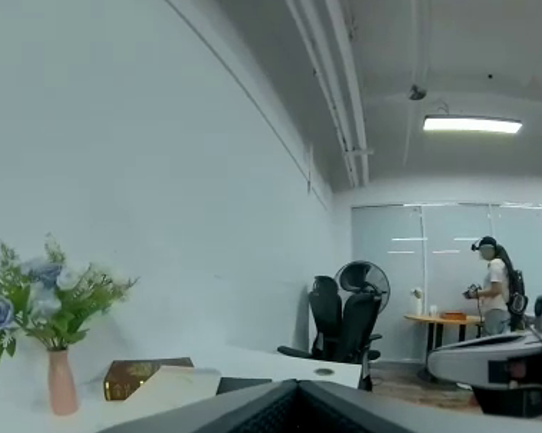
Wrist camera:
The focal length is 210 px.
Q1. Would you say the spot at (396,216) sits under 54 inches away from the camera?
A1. no

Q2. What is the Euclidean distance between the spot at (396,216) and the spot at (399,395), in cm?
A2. ~252.6 centimeters

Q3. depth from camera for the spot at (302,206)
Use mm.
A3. ~2103 millimeters

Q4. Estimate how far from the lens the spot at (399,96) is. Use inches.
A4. ~104.7 inches

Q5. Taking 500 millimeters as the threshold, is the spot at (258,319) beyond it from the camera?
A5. yes

